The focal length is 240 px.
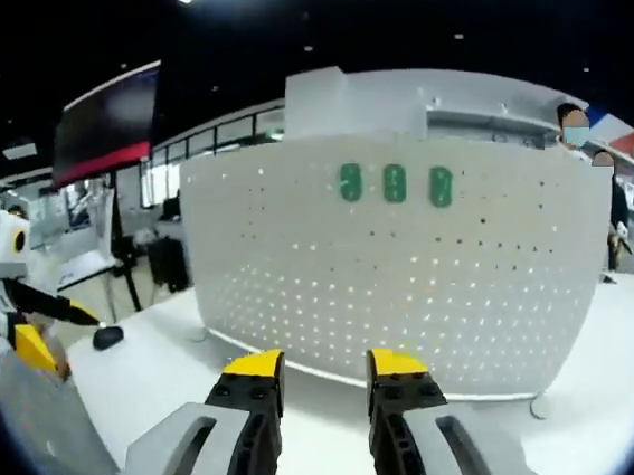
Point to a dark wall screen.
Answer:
(109, 125)

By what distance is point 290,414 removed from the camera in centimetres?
27.7

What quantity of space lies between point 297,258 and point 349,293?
0.08m

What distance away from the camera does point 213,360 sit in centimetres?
38.4

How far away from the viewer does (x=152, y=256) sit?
2.25m

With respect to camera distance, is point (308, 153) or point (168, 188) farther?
point (168, 188)

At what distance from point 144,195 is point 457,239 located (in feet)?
19.13

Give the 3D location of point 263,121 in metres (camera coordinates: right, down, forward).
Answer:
(-0.945, -2.022, 3.701)

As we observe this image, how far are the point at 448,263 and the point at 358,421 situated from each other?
0.25m

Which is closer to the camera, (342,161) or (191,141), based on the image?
(342,161)

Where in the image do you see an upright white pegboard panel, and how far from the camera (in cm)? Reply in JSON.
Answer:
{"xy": [410, 265], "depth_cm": 26.1}

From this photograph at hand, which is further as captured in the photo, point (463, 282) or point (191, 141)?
point (191, 141)

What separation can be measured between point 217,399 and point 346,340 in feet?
0.94

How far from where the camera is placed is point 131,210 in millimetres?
3960

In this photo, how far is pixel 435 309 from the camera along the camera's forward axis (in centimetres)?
25.7

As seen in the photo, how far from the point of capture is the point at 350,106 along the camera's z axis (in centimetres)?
258.0

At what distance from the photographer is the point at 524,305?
0.20 m

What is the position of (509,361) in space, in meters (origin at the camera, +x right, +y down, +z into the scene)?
(0.273, 0.178, 0.219)

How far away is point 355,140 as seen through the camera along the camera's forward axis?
25.7cm
